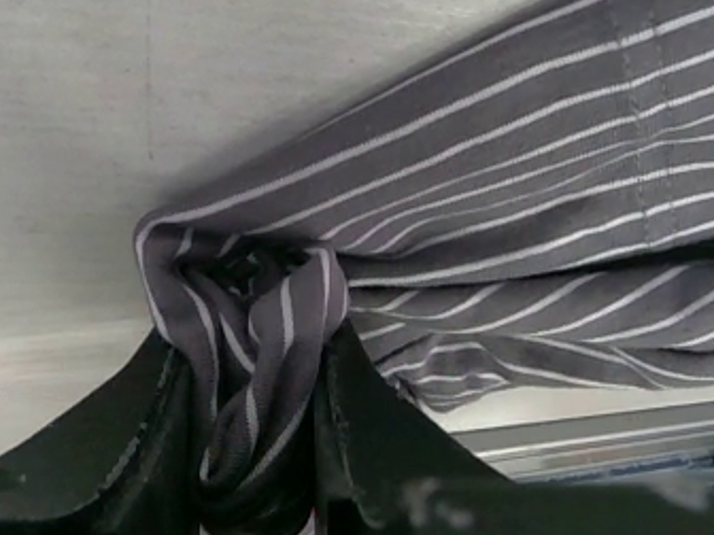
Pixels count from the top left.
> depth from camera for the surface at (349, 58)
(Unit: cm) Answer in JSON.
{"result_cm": 10.5}
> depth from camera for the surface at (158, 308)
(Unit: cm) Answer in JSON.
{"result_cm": 11.8}
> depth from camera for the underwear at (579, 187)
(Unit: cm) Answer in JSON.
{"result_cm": 12.4}
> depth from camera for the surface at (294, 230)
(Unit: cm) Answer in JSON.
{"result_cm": 12.3}
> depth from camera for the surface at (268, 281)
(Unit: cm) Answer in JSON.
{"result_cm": 12.7}
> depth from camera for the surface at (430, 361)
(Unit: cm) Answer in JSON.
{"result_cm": 16.3}
